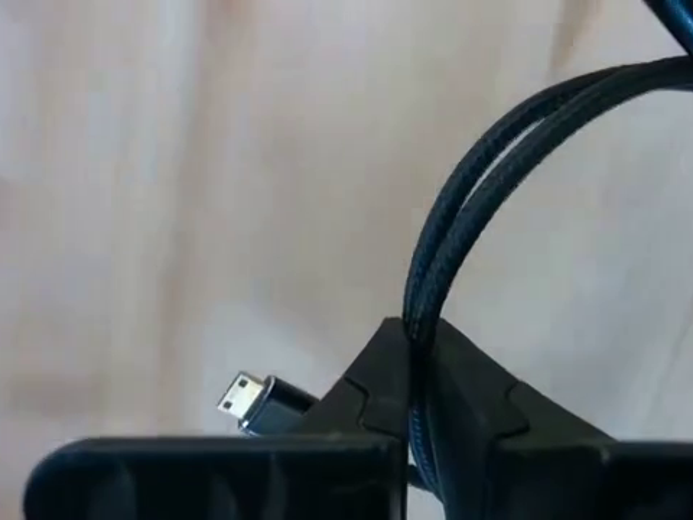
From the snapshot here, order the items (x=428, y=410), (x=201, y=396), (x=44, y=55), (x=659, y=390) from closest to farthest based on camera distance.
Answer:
1. (x=428, y=410)
2. (x=44, y=55)
3. (x=201, y=396)
4. (x=659, y=390)

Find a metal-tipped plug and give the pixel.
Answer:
[247,397]

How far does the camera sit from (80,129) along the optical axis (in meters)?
0.126

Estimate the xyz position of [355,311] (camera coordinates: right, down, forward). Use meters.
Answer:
(0.003, 0.016, 0.146)

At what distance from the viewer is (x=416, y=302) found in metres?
0.093

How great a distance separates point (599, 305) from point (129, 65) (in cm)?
16.1

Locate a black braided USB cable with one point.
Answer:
[510, 161]

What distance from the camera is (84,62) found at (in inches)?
4.84

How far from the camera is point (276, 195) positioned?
0.135m

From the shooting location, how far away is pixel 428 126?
0.448 ft

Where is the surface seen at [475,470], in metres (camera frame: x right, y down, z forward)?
(0.017, 0.028, 0.061)

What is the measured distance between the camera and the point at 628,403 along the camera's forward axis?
16.6 centimetres

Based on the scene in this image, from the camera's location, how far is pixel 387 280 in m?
0.145

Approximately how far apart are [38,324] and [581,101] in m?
0.149

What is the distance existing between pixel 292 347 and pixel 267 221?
40 mm

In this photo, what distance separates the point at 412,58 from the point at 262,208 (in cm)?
6.0

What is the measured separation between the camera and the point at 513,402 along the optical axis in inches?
2.55

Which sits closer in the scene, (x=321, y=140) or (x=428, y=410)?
(x=428, y=410)

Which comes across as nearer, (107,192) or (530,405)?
(530,405)
